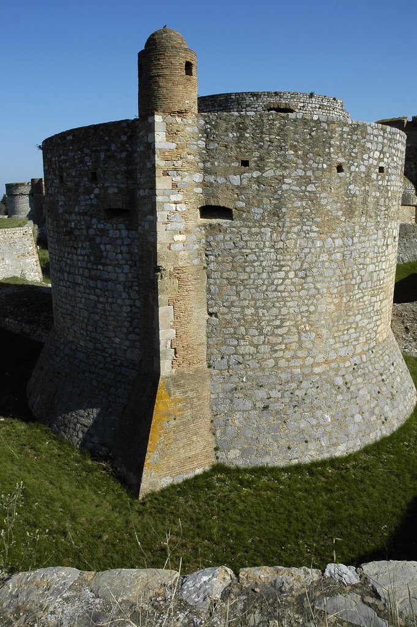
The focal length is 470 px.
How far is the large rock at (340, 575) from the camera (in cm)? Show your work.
Opposite edges: (324, 570), (360, 578)
Real size ~ 32.1 cm
Size in the image = sqrt((360 - 324)**2 + (578 - 570)**2) = 37 px
Depth = focal length * real size / size in the image = 470 * 32.1 / 37 = 407.8 cm
